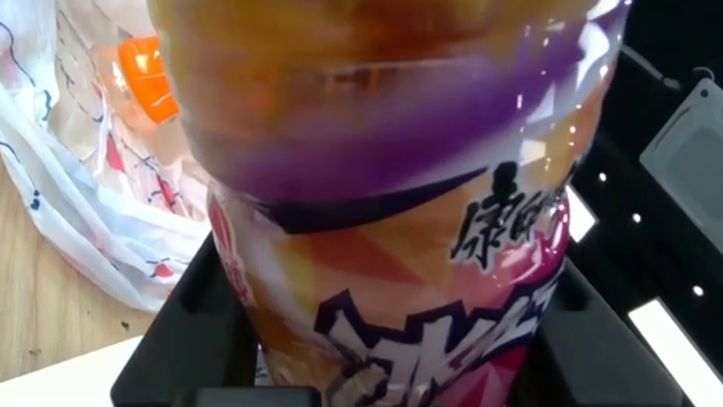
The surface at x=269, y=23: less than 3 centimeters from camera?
no
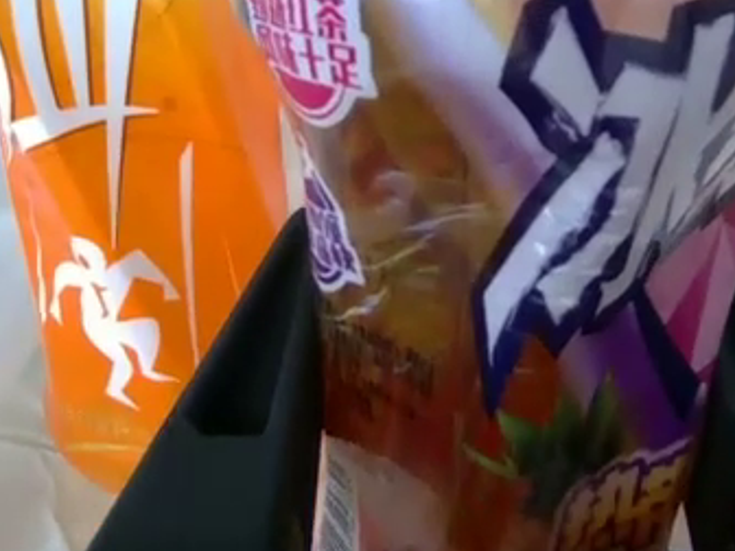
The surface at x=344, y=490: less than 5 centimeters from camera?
no
